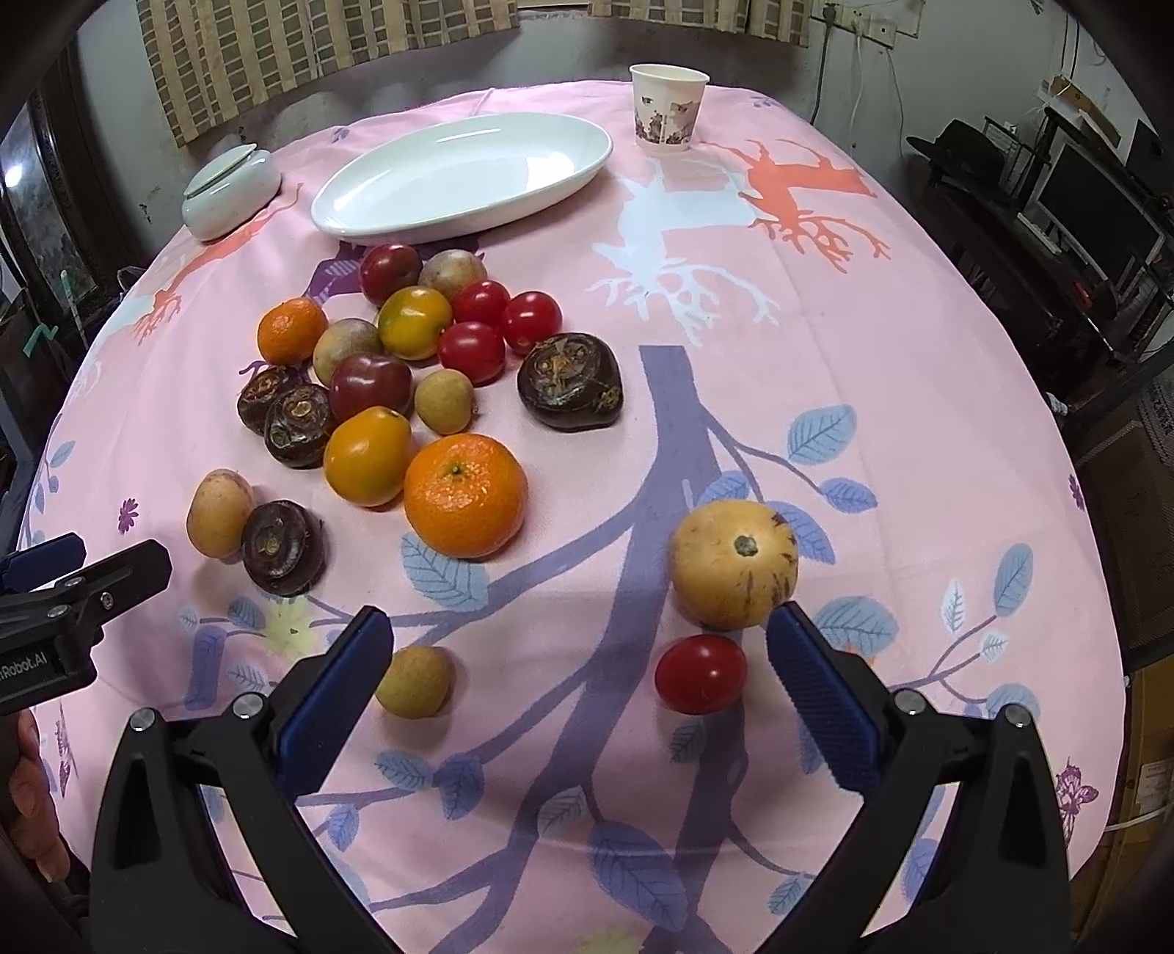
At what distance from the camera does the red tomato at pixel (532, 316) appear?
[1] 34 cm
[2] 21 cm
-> 2
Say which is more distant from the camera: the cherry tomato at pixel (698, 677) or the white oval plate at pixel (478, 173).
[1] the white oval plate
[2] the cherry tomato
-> 1
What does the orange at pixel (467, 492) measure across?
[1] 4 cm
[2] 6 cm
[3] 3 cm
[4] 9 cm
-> 1
